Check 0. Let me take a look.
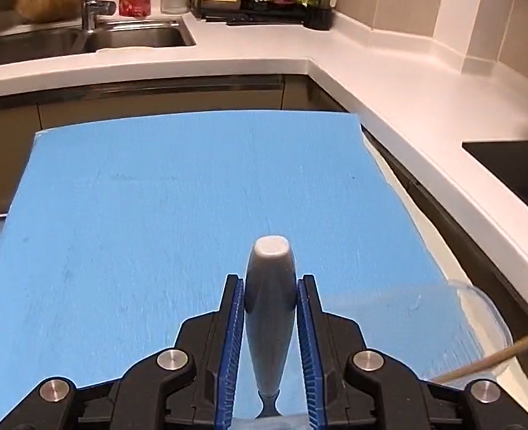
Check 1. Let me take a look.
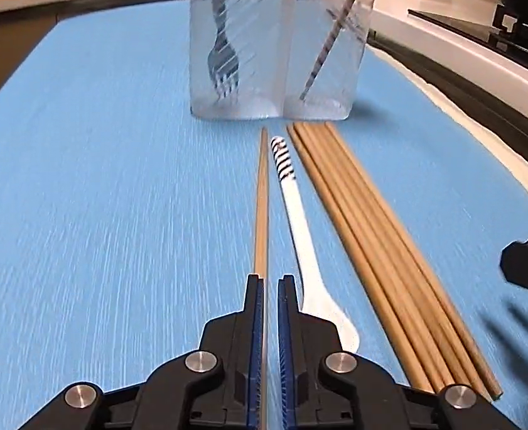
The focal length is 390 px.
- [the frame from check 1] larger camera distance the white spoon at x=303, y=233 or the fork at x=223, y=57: the fork
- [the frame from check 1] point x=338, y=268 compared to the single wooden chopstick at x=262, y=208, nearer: point x=338, y=268
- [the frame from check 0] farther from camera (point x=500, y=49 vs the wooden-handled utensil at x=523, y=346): point x=500, y=49
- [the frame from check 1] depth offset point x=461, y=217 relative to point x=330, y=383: 155 mm
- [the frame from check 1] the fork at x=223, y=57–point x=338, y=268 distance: 186 mm
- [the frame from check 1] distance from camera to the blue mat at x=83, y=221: 200 mm
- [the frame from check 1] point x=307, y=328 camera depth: 96 mm
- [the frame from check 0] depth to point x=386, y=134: 573 mm
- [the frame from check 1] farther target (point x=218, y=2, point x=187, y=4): point x=187, y=4
